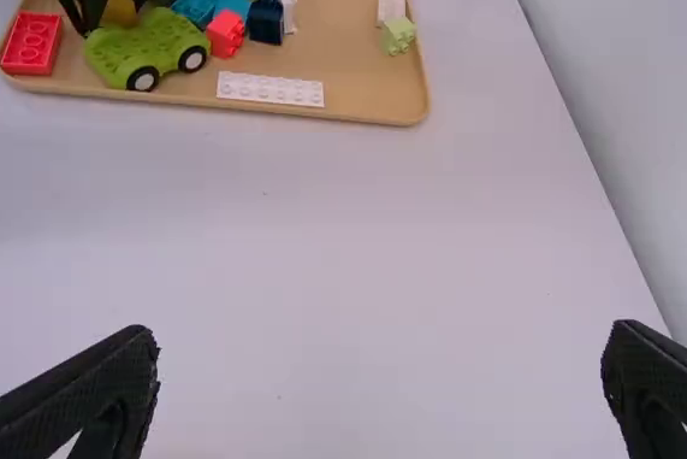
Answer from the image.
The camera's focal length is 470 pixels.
Q1. If things can only be pushed leftward in the camera's view, which of the light green block at <398, 31> or the green car should be pushed to widen the gap between them?
A1. the green car

Q2. Assuming the lens faces south, is the light green block at <398, 31> west or east of the green car?
A2. west

